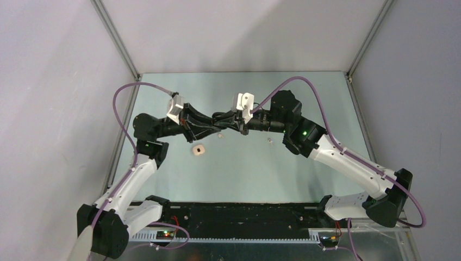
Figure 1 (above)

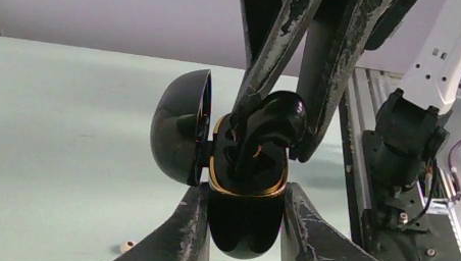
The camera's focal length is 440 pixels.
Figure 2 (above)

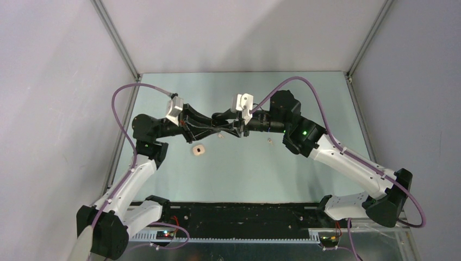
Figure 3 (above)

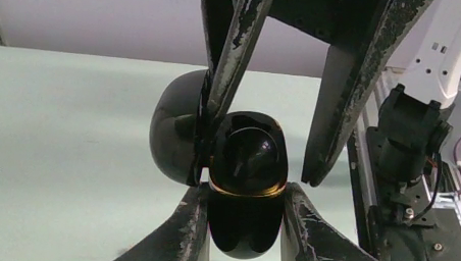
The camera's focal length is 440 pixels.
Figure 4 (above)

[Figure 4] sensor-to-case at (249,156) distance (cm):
12.0
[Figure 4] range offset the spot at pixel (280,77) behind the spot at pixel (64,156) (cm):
18.2
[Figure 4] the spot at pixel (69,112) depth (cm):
72.6
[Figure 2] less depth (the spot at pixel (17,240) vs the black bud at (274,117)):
black bud at (274,117)
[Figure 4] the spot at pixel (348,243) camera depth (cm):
9.3
